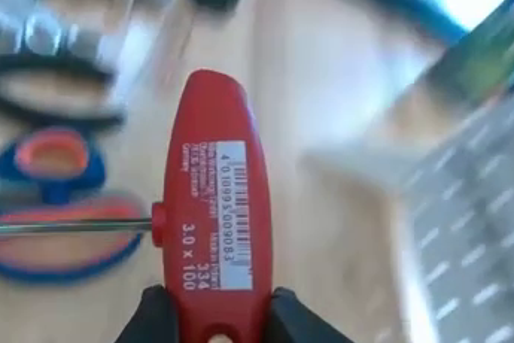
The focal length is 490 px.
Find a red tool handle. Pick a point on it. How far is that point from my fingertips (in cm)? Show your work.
Where the fingertips would meet: at (243, 311), depth ≈ 10.9 cm
Red tool handle: at (210, 215), depth ≈ 10.5 cm
Ahead = object depth - fingertip depth = 10.5 - 10.9 = -0.4 cm
Right of the fingertips ≈ -0.7 cm
Down from the fingertips ≈ -2.1 cm
Distance = √(ahead² + right² + down²) = √((-0.4)² + (-0.7)² + (-2.1)²) = 2.2 cm
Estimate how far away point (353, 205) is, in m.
0.346
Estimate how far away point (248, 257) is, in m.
0.102
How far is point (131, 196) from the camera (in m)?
0.261
